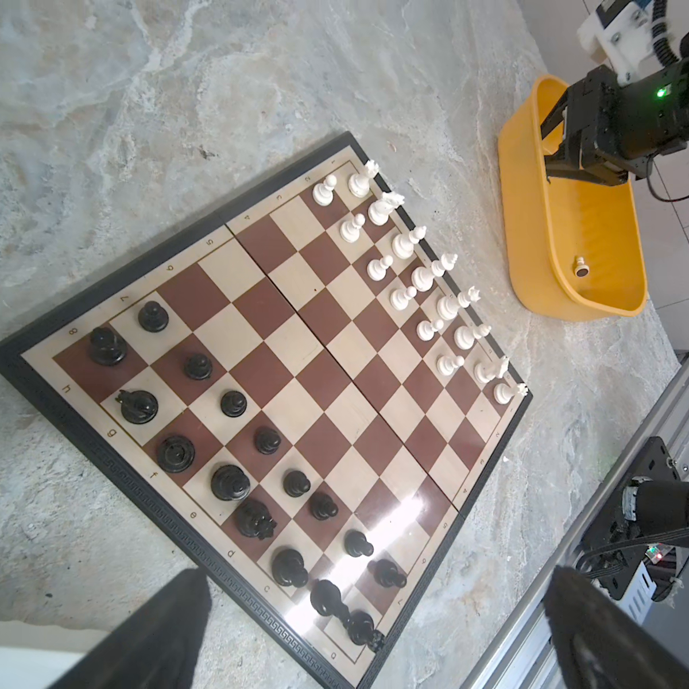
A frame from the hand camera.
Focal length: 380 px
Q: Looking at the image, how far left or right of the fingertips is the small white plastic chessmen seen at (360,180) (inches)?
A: left by 0.4 in
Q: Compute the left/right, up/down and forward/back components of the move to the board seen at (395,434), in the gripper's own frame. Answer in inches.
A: right by 0.6 in, down by 3.6 in, forward by 7.3 in
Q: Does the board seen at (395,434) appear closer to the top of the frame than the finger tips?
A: yes
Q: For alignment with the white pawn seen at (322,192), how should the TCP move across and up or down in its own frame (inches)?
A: left by 1.6 in, up by 2.6 in
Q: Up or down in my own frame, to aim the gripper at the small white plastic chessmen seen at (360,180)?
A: up
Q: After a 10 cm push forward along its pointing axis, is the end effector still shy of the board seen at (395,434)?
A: yes
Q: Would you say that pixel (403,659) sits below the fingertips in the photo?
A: yes
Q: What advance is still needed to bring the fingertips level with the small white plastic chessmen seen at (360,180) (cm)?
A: approx. 28.4 cm
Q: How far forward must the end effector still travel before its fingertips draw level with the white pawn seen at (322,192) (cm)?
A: approx. 26.6 cm
